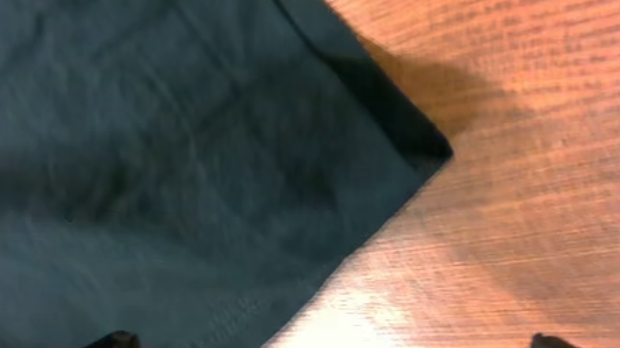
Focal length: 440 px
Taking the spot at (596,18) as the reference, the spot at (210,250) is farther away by 6 cm.
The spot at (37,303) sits 23 cm from the camera.
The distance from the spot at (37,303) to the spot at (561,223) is 24 cm.
